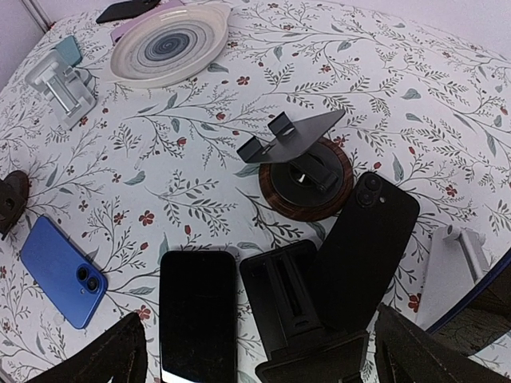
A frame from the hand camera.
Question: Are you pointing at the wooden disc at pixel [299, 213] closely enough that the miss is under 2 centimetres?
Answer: No.

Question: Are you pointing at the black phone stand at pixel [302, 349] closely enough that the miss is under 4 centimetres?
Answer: No.

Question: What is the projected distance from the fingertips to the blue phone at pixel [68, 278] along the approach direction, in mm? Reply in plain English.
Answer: For the fingertips to be even with the blue phone at pixel [68, 278], the arm must advance 112 millimetres.

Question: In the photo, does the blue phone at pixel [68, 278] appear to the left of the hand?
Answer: Yes.

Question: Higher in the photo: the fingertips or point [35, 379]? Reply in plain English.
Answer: In the photo, the fingertips appear higher than point [35, 379].

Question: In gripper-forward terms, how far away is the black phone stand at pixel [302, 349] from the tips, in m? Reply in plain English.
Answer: In the gripper's forward direction, the gap from the tips to the black phone stand at pixel [302, 349] measures 0.02 metres.

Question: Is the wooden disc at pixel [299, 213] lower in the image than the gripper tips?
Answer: No.

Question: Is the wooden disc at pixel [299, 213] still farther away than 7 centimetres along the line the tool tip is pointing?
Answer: Yes.

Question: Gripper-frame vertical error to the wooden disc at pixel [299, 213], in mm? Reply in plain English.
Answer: The gripper's vertical error to the wooden disc at pixel [299, 213], expressed in its own frame, is 36 millimetres down.

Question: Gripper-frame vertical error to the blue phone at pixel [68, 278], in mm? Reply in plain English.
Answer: In the gripper's frame, the vertical correction needed to align with the blue phone at pixel [68, 278] is 102 millimetres down.

